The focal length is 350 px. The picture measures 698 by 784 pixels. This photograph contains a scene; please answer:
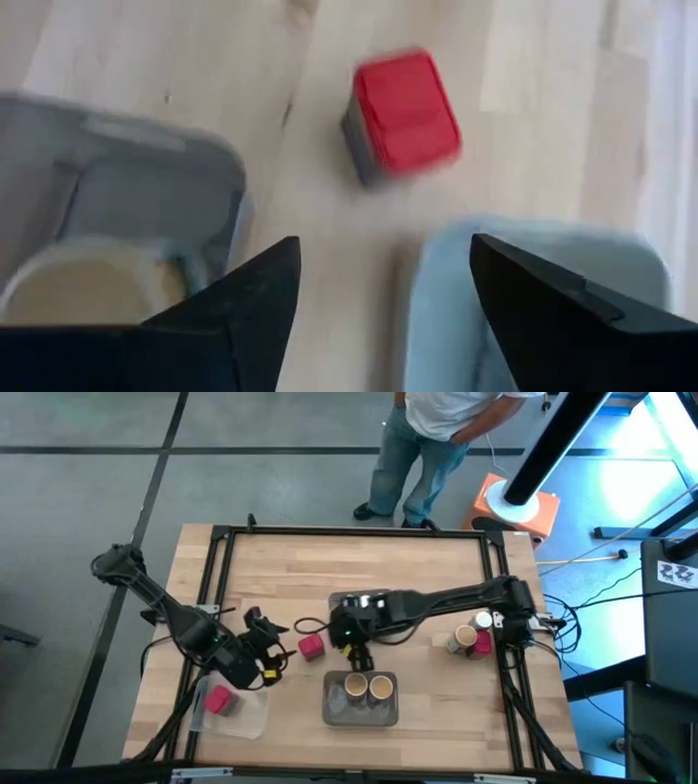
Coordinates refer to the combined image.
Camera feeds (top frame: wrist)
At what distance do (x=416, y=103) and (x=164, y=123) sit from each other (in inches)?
7.29

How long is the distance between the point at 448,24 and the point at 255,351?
29.6 centimetres

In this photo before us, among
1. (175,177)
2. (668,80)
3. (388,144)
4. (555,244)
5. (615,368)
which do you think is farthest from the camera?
(668,80)

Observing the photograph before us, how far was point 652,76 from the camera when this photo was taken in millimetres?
304

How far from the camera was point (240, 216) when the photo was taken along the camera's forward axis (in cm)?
25.0

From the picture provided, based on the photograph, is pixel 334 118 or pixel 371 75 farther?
pixel 334 118

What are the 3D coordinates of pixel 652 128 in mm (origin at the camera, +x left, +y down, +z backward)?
(-255, -57, -296)

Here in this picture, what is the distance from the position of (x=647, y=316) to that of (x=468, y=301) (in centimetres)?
20.8

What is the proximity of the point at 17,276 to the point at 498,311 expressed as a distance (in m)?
0.160

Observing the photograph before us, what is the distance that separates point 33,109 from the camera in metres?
0.245

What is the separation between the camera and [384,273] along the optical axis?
25.6 centimetres

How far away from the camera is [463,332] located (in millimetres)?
254

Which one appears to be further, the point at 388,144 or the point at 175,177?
the point at 175,177

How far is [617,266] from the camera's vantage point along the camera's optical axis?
0.193 metres

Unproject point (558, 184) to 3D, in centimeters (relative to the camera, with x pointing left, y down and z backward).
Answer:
(-16.6, -0.9, -28.0)

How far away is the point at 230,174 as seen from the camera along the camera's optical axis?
0.833ft

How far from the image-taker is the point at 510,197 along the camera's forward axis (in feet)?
0.899

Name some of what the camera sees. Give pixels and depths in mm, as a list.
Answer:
- packet [404,114]: 169 mm
